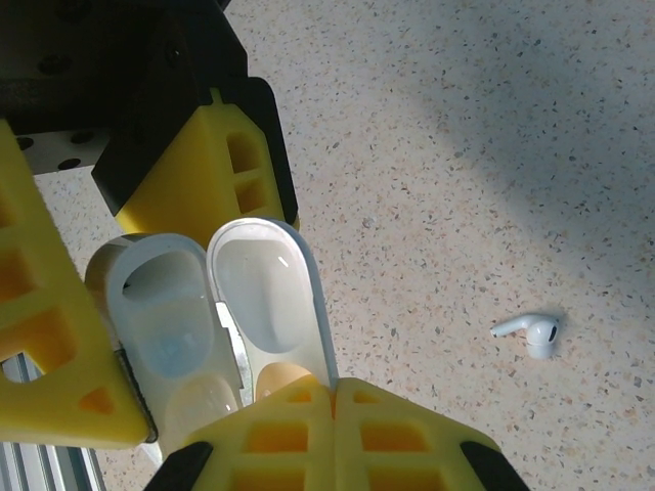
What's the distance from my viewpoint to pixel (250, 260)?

Estimated at 8.1 cm.

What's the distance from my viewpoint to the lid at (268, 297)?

Estimated at 8.2 cm.

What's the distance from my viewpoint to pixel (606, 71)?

Estimated at 22.8 cm.

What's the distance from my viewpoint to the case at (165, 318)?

Estimated at 8.9 cm.

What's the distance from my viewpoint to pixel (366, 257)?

Estimated at 26.2 cm.

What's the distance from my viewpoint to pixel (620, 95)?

Estimated at 22.3 cm.

